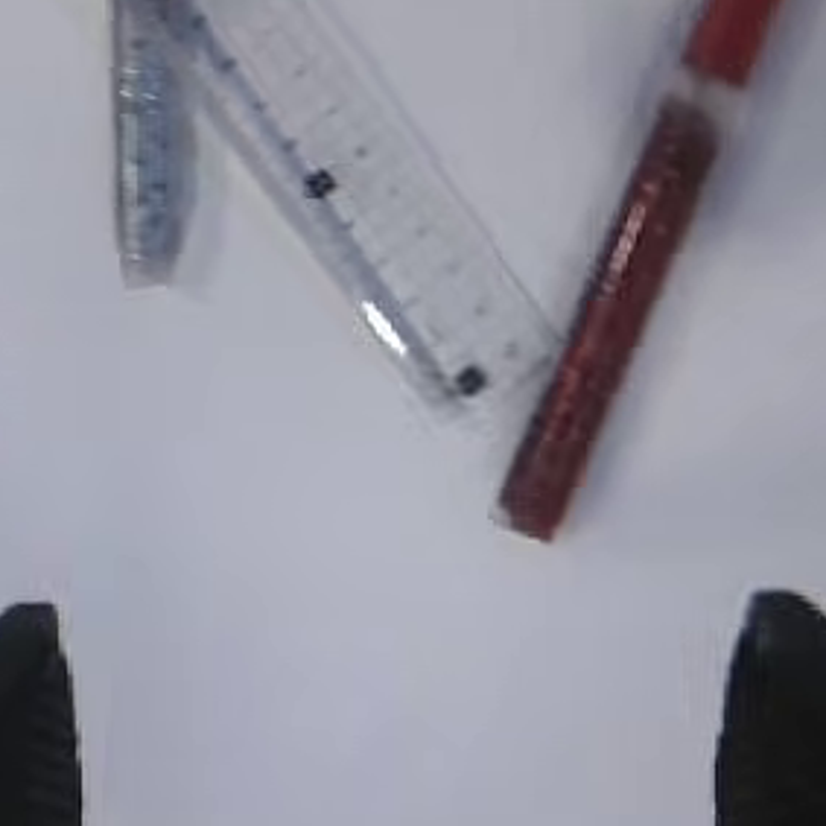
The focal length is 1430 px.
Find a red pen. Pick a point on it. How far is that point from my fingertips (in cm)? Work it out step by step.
Where the fingertips would meet: at (392, 640), depth ≈ 12.1 cm
Red pen: at (634, 264), depth ≈ 28.1 cm
Forward = object depth − fingertip depth = 28.1 − 12.1 = 16.0 cm
Right of the fingertips ≈ 4.6 cm
Down from the fingertips ≈ -4.0 cm
Total distance = √(forward² + right² + down²) = √(16.0² + 4.6² + (-4.0)²) = 17.1 cm
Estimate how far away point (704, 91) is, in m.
0.28
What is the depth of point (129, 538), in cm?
31.9
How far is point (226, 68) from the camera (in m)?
0.30
